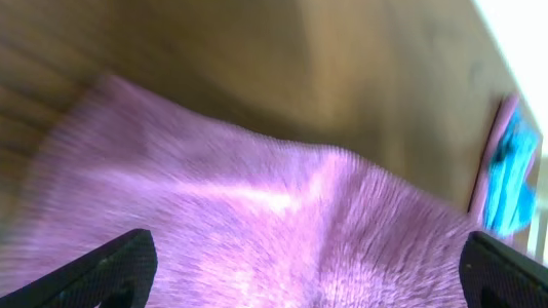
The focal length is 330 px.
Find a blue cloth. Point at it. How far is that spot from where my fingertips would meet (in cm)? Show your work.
Where the fingertips would meet: pixel (300, 247), depth ≈ 9.5 cm
Blue cloth: pixel (510, 198), depth ≈ 50.8 cm
Ahead = object depth - fingertip depth = 50.8 - 9.5 = 41.3 cm
Right of the fingertips ≈ 31.8 cm
Down from the fingertips ≈ 7.3 cm
Total distance = sqrt(ahead^2 + right^2 + down^2) = sqrt(41.3^2 + 31.8^2 + 7.3^2) = 52.6 cm
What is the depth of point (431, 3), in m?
0.339
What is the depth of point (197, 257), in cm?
16.9
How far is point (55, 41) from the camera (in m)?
0.124
